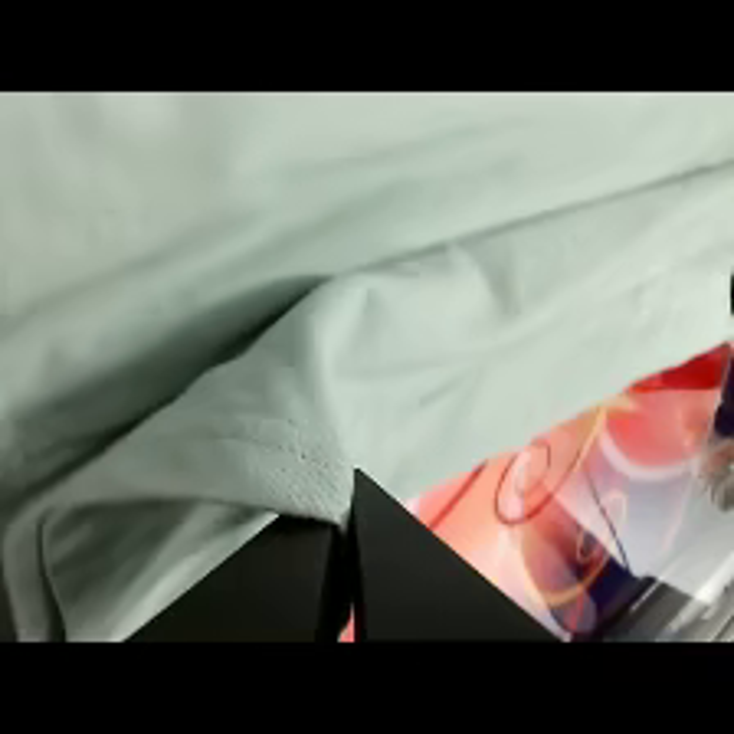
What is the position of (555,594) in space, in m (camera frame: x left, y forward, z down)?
(-0.129, 0.476, 0.130)

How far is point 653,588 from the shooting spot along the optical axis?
2.005ft

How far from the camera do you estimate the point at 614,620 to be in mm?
572

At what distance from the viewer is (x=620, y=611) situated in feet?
1.890

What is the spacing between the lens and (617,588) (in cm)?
55.3

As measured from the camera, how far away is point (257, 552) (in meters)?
0.130

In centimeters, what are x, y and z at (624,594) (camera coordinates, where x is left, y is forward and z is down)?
(-20.3, 56.7, 15.5)

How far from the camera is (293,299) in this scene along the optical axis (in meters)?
0.210

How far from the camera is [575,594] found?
500 mm

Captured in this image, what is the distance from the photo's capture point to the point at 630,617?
23.73 inches

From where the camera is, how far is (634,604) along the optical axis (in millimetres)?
592
